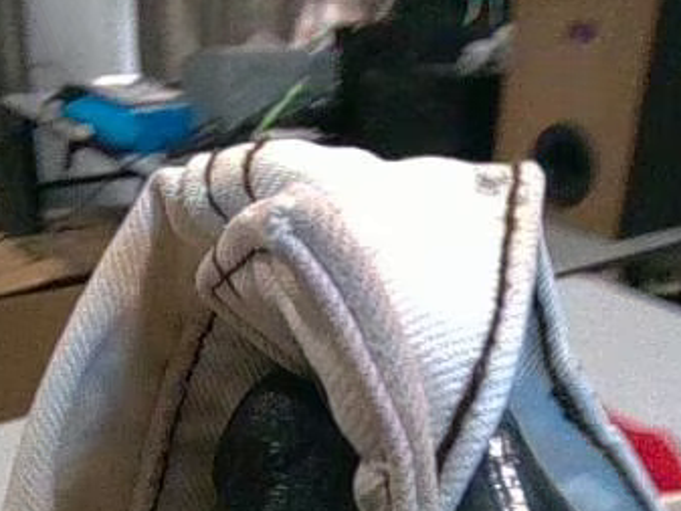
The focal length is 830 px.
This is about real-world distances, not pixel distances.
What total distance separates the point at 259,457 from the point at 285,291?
0.01 meters

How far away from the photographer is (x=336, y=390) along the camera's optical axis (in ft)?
0.21

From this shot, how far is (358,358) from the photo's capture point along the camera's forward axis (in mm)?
62

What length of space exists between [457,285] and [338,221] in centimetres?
1.2

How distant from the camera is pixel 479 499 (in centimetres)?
6.2

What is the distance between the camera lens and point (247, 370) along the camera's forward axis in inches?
3.60

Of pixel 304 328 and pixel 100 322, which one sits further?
pixel 100 322

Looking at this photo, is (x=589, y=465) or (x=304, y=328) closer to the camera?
(x=304, y=328)

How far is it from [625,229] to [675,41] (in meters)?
0.22

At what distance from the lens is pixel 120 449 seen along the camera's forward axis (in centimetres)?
9.3

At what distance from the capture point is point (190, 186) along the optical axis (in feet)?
0.29

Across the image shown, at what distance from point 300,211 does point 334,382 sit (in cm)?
1.4

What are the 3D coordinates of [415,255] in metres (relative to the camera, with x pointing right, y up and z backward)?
(0.006, 0.000, -0.071)

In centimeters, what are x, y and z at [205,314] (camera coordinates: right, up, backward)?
(-1.5, -0.7, -9.1)

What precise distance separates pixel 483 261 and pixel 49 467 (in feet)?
0.17

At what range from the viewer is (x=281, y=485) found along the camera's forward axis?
63 millimetres

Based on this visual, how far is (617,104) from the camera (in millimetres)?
1001

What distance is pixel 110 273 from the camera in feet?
0.30

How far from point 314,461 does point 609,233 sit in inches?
40.57

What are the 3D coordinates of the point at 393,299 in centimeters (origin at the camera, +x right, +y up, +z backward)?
(0.4, -0.4, -6.5)
